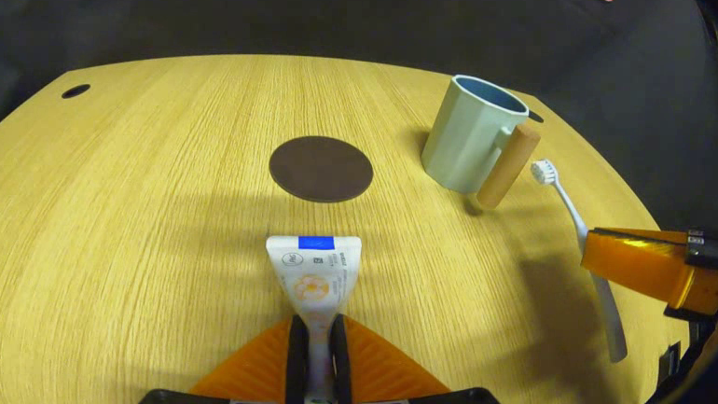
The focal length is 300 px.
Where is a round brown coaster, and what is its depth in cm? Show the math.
Pixel: (320, 169)
Edges: (269, 169), (372, 169)
Apparent span = 372 − 269 = 103 px
Physical span ≈ 9.6 cm
Distance = focal length × physical span ÷ apparent span = 300 × 9.6 ÷ 103 = 28.0 cm
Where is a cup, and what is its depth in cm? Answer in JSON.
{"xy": [471, 132], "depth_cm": 22.0}
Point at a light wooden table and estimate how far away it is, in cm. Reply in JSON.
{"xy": [112, 225], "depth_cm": 19.8}
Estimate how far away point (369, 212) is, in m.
0.238
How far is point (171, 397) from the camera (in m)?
0.057
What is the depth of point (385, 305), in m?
0.180
